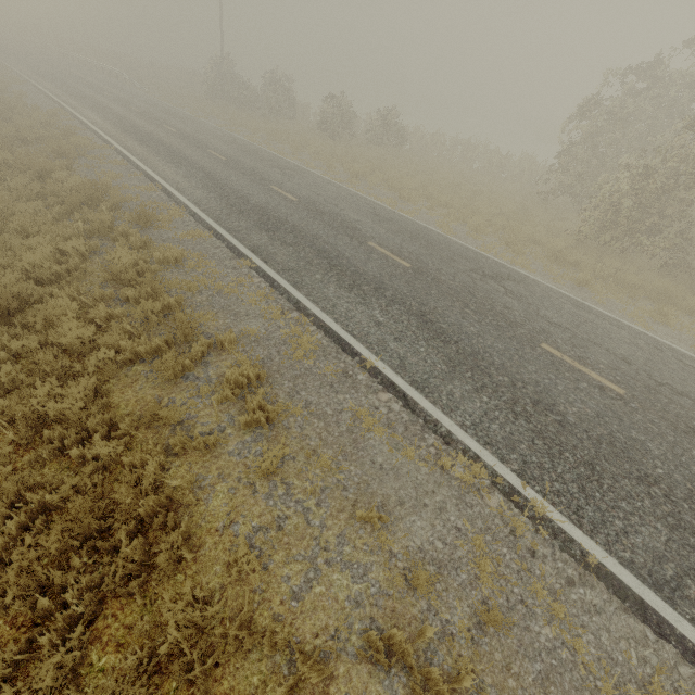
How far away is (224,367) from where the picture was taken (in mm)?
6328

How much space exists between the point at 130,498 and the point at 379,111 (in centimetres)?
2816

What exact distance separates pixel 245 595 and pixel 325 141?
83.0 ft

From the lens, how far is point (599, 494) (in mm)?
5105

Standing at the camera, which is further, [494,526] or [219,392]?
[219,392]

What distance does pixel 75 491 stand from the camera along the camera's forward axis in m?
4.52

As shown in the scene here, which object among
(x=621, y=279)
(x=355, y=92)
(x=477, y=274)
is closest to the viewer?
(x=477, y=274)

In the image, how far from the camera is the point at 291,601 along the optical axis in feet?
12.5

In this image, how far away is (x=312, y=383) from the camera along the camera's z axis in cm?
632

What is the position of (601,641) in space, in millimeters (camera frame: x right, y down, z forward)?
(2836, 3285, 3887)

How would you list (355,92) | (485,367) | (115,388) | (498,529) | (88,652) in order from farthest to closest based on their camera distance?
(355,92)
(485,367)
(115,388)
(498,529)
(88,652)

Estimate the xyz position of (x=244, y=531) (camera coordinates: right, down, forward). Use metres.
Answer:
(-1.26, 2.27, 4.28)

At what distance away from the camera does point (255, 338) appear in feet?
23.2

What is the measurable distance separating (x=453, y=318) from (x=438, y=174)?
16.2 meters

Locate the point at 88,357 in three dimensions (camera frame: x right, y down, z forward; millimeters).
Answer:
(-4478, 178, 6008)

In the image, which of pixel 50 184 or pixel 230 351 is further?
pixel 50 184

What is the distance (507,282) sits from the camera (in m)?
10.2

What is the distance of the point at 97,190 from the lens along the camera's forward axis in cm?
1071

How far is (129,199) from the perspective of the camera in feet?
38.4

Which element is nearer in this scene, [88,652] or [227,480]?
[88,652]

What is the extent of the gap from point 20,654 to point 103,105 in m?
29.3
